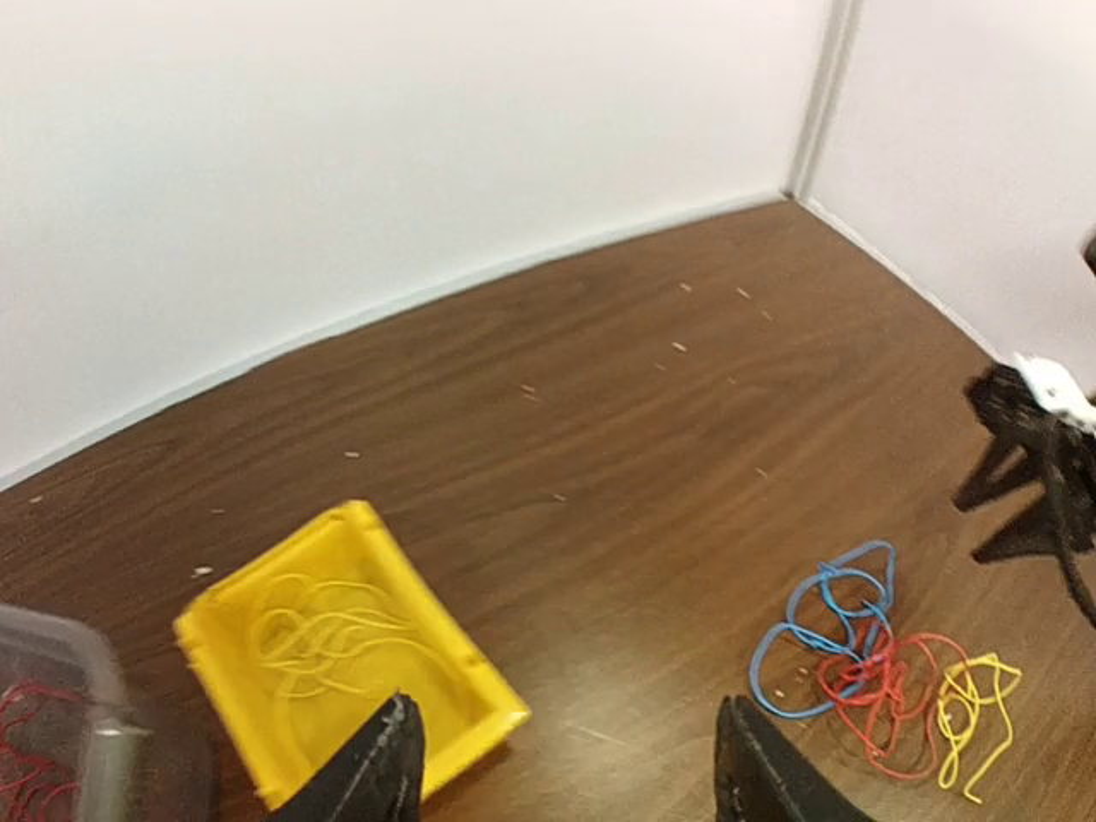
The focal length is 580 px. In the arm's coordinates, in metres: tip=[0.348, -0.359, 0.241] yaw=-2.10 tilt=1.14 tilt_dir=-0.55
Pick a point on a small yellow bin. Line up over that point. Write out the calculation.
Small yellow bin: pixel (336, 589)
Where the gripper would land: (551, 805)
Error right in the image ≈ -0.136 m
Error up in the image ≈ 0.119 m
Image right, in the arm's axes = (cos(yaw), sin(yaw)) = (cos(-2.10), sin(-2.10)) = (-0.505, -0.863)
Image up, in the arm's axes = (-sin(yaw), cos(yaw)) = (0.863, -0.505)
Move = error right * image right + error up * image up = -0.136 * (-0.505, -0.863) + 0.119 * (0.863, -0.505) = (0.171, 0.057) m
Goal = tip + move = (0.348, -0.359) + (0.171, 0.057) = (0.519, -0.302) m
Distance to move = sqrt(0.171^2 + 0.057^2) = 0.180 m
Lined up before moving (within 0.02 m)? 0.180 >= 0.02, so no
